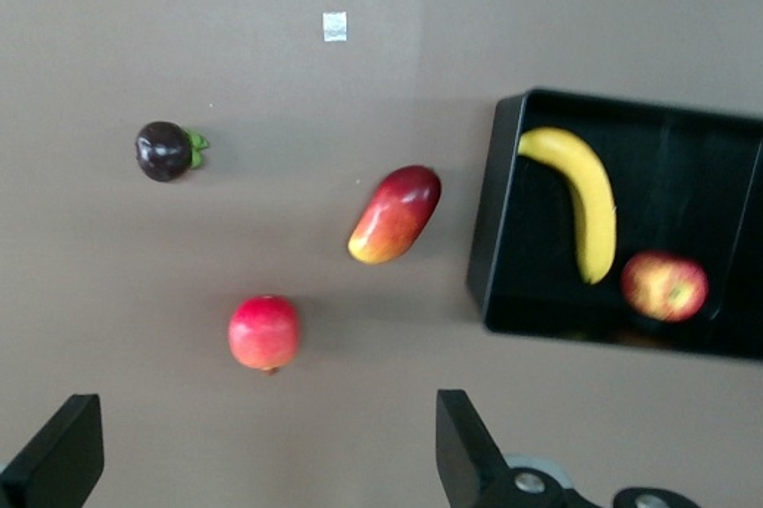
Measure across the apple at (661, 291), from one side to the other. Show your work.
Physical size ≈ 7.1 cm
Edges: (654, 317), (674, 254)
Apparent size = √((674 − 654)² + (317 − 254)²) = 66 px
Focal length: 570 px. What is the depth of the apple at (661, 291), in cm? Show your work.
Distance from the camera = focal length × physical size ÷ apparent size = 570 × 7.1 ÷ 66 = 61.3 cm
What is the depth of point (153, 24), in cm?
60.3
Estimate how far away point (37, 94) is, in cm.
61.5
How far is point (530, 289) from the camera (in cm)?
65.4
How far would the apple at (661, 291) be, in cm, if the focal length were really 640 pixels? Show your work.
Distance from the camera = focal length × physical size ÷ apparent size = 640 × 7.1 ÷ 66 = 68.8 cm
